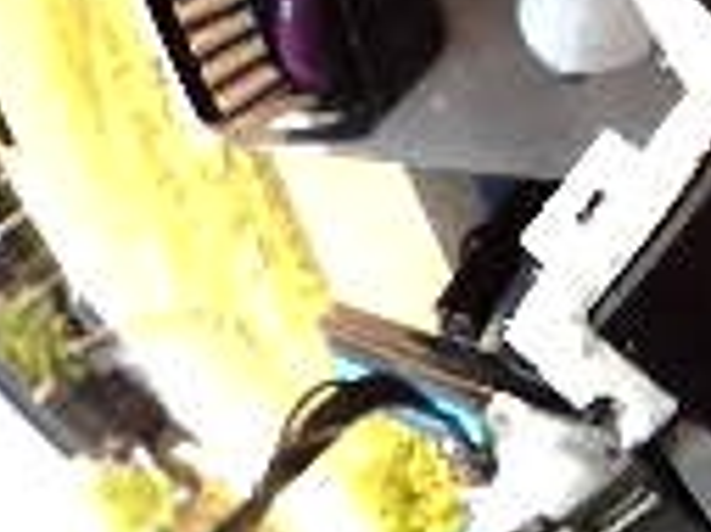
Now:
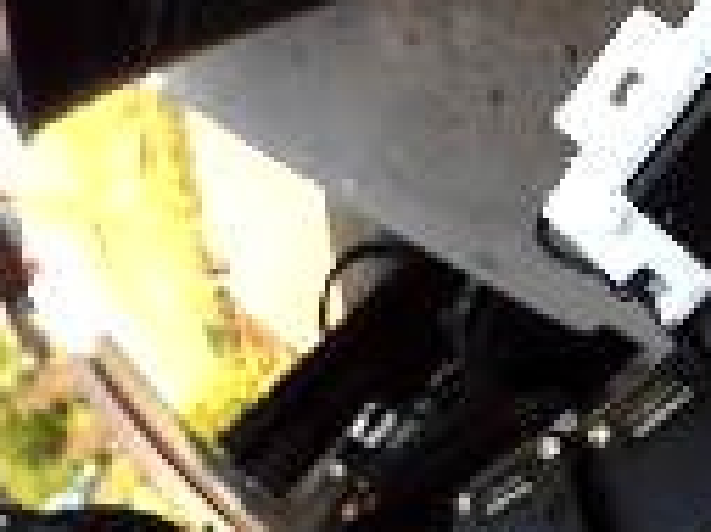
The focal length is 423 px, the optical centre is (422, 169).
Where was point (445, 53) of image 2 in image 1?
[485, 70]
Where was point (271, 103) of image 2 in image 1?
[408, 128]
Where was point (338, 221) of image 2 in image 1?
[450, 244]
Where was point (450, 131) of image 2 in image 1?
[500, 103]
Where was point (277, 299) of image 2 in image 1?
hidden
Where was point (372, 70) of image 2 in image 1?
[456, 90]
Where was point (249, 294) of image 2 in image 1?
hidden
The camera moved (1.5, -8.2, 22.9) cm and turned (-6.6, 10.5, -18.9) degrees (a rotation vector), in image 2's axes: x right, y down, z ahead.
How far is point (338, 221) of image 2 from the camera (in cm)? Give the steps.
Same point in image 1: (450, 244)
Lens distortion: small
Corrected for the turn = (450, 244) rotated by (6.6, -10.5, 18.9) degrees = (356, 188)
Parallax in y = 188 − 221 = -33 px
Pixels from centre = 188 − 169 = 19 px
Depth = (focal length × move down − pixels from centre × move ahead) ÷ parallax = (423 × (-8.2) − 19 × 22.9) ÷ (-33) = (-3468.6 − 435.1) ÷ (-33) = -3903.7 ÷ (-33) = 118.3 cm
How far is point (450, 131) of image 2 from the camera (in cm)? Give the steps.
Same point in image 1: (500, 103)
Lens distortion: small
Corrected for the turn = (500, 103) rotated by (6.6, -10.5, 18.9) degrees = (449, 71)
Parallax in y = 71 − 131 = -60 px
Pixels from centre = 71 − 169 = -98 px
Depth = (focal length × move down − pixels from centre × move ahead) ÷ parallax = (423 × (-8.2) − (-98) × 22.9) ÷ (-60) = (-3468.6 − (-2244.2)) ÷ (-60) = -1224.4 ÷ (-60) = 20.4 cm
